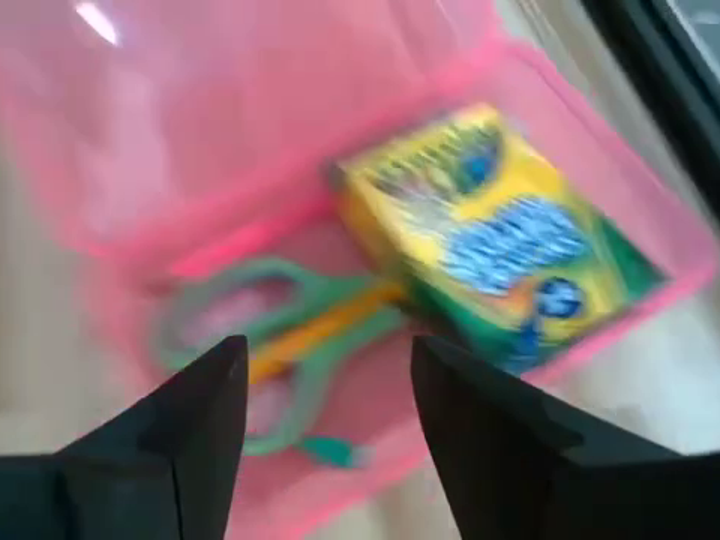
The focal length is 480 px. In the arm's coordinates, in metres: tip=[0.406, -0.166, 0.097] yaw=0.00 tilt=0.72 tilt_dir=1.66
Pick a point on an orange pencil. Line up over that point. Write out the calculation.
Orange pencil: pixel (324, 326)
Where the gripper would land: (332, 395)
Offset right in the image ≈ -0.003 m
Offset up in the image ≈ 0.027 m
Image right, in the arm's axes = (cos(yaw), sin(yaw)) = (cos(0.00), sin(0.00)) = (1.000, 0.000)
Image up, in the arm's axes = (-sin(yaw), cos(yaw)) = (0.000, 1.000)
Move = offset right × image right + offset up × image up = -0.003 × (1.000, 0.000) + 0.027 × (0.000, 1.000) = (-0.003, 0.027) m
New position = tip + move = (0.406, -0.166) + (-0.003, 0.027) = (0.403, -0.139) m
Length of the move = √((-0.003)² + 0.027²) = 0.027 m
Lined up already (within 0.02 m)? 0.027 ≥ 0.02, so no
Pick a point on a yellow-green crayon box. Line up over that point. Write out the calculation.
Yellow-green crayon box: pixel (498, 257)
Where the gripper would land: (332, 395)
Offset right in the image ≈ 0.059 m
Offset up in the image ≈ 0.043 m
Image right, in the arm's axes = (cos(yaw), sin(yaw)) = (cos(0.00), sin(0.00)) = (1.000, 0.000)
Image up, in the arm's axes = (-sin(yaw), cos(yaw)) = (0.000, 1.000)
Move = offset right × image right + offset up × image up = 0.059 × (1.000, 0.000) + 0.043 × (0.000, 1.000) = (0.059, 0.043) m
New position = tip + move = (0.406, -0.166) + (0.059, 0.043) = (0.465, -0.123) m
Length of the move = √(0.059² + 0.043²) = 0.073 m
Lined up already (within 0.02 m)? 0.073 ≥ 0.02, so no
